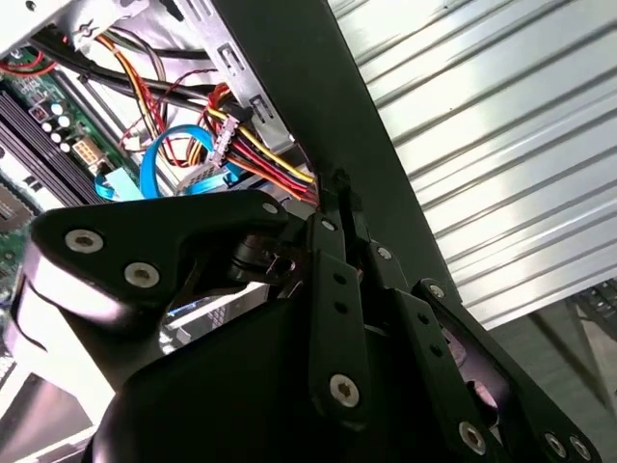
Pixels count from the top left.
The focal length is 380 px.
> How much distance separates the camera from the surface at (x=469, y=234)? A rough figure will do.
around 417 millimetres
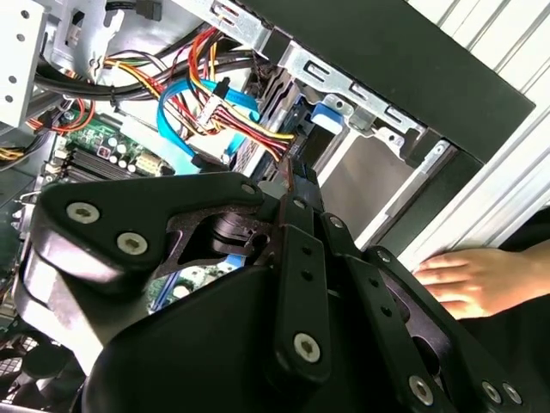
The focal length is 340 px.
> How much distance separates the camera from the surface at (x=376, y=175)? A rough figure will do.
around 261 millimetres
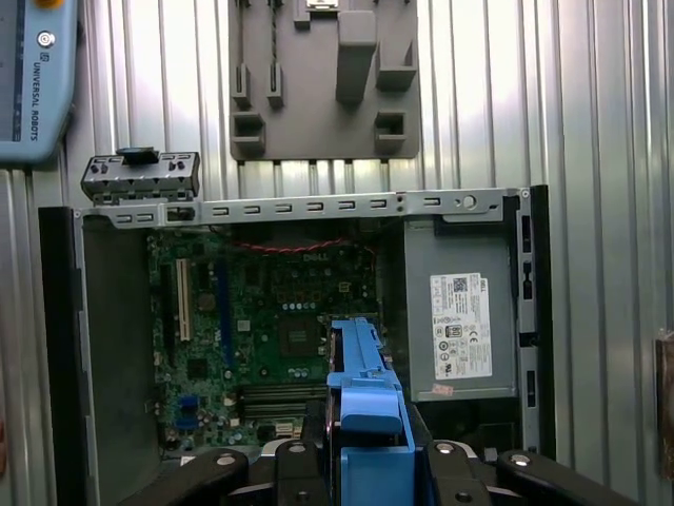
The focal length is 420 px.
> How much distance separates the camera from the surface at (x=255, y=447)? A rough figure will do.
around 450 millimetres
